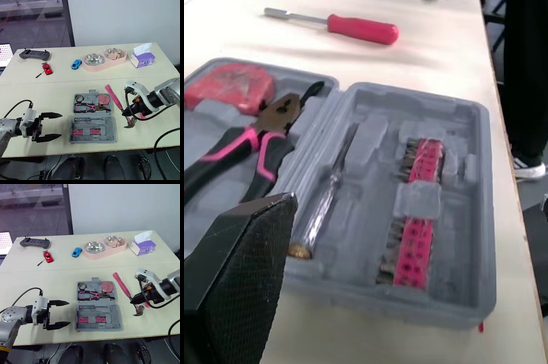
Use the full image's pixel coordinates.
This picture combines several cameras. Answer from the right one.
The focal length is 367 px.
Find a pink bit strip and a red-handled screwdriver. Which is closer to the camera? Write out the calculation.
Pink bit strip: pixel (413, 255), depth ≈ 19.4 cm
Red-handled screwdriver: pixel (359, 27), depth ≈ 42.4 cm
Depths: 19.4 < 42.4
Answer: pink bit strip
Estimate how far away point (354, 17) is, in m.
0.46
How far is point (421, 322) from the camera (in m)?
0.18
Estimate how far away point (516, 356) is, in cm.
17.5
